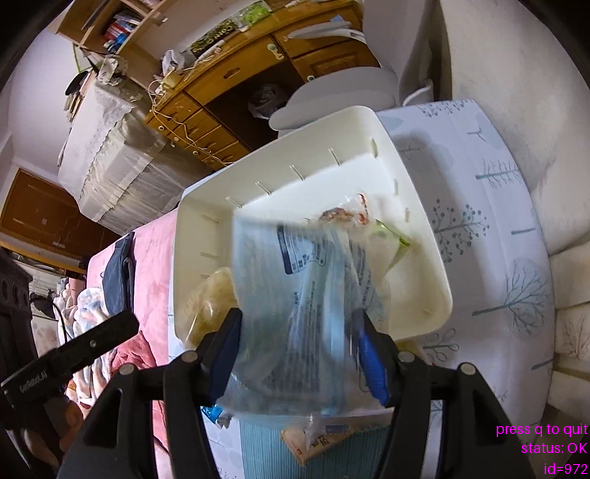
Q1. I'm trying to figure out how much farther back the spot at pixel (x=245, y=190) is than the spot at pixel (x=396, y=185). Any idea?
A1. 10.2 cm.

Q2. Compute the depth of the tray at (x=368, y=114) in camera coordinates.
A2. 22.0 cm.

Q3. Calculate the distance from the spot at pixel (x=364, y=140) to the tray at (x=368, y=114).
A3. 5.7 cm.

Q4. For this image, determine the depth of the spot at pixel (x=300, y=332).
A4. 11.0 cm.

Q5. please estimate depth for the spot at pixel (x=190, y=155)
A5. 129.5 cm.

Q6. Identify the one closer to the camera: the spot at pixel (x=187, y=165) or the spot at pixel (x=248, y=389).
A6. The spot at pixel (x=248, y=389).

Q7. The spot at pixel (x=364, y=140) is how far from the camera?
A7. 27.6 cm.

